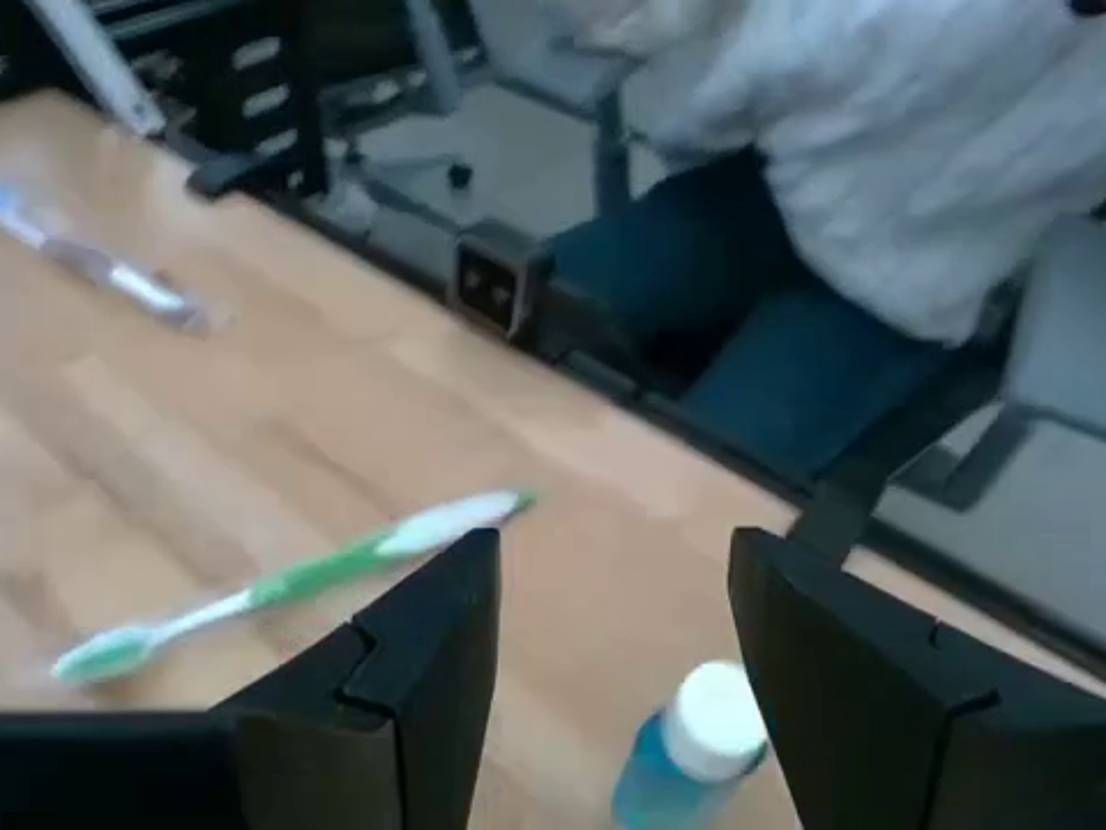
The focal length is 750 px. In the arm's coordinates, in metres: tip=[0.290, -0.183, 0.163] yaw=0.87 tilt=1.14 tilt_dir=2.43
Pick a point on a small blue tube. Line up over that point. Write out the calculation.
Small blue tube: at (687, 750)
Where the gripper would land: below the image
Error right in the image ≈ 0.027 m
Error up in the image ≈ 0.006 m
Image right, in the arm's axes = (cos(yaw), sin(yaw)) = (cos(0.87), sin(0.87)) = (0.645, 0.764)
Image up, in the arm's axes = (-sin(yaw), cos(yaw)) = (-0.764, 0.645)
Move = error right * image right + error up * image up = 0.027 * (0.645, 0.764) + 0.006 * (-0.764, 0.645) = (0.013, 0.024) m
New position = tip + move = (0.290, -0.183) + (0.013, 0.024) = (0.303, -0.159) m
Length of the move = sqrt(0.013^2 + 0.024^2) = 0.027 m
Lined up before the move (within 0.02 m)? 0.027 >= 0.02, so no
